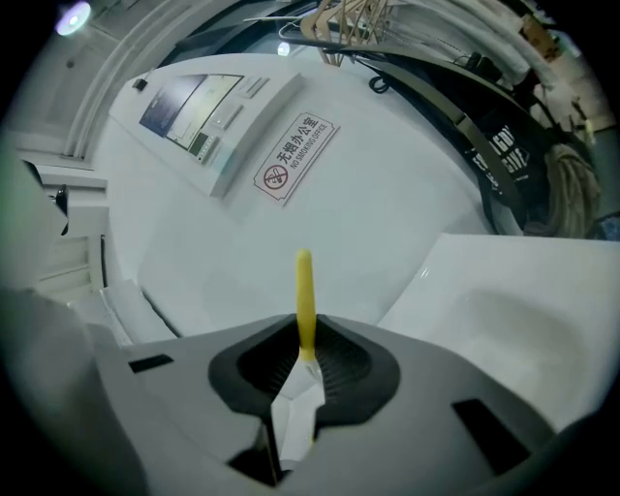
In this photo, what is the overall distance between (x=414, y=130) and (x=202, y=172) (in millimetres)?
569

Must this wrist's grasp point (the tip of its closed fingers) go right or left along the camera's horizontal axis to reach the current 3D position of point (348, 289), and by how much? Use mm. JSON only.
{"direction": "right", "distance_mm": 99}

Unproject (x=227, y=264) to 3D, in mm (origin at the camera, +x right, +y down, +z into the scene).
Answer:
(-243, 57, 386)

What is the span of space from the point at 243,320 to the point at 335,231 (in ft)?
1.234

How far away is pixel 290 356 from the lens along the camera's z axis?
0.093 metres

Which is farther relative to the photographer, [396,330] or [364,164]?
[364,164]

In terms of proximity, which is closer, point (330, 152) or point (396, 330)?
point (396, 330)

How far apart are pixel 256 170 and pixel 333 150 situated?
8.16 inches

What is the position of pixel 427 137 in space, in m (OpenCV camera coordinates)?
(0.298, -0.278, 0.262)

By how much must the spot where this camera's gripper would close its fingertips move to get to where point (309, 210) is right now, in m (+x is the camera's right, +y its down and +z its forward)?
(0.003, -0.136, 0.238)

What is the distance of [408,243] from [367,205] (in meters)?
0.135

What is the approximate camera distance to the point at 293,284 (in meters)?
0.366

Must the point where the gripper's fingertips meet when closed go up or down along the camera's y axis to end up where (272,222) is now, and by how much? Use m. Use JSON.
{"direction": "up", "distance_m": 0.111}

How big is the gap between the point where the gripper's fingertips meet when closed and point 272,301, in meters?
0.305

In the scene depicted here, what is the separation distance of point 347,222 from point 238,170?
328mm

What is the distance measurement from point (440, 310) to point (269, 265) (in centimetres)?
38.9

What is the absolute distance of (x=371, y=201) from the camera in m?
0.320

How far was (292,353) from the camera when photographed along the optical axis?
95 millimetres

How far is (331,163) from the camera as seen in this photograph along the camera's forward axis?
32.4 cm

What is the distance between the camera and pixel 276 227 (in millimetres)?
359

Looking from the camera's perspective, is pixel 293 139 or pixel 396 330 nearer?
pixel 396 330

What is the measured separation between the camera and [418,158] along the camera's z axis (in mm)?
283

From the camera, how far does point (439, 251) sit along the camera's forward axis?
0.277 m

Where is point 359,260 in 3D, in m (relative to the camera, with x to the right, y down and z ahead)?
(0.116, 0.035, 0.338)

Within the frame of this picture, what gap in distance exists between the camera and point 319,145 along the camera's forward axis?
0.323m
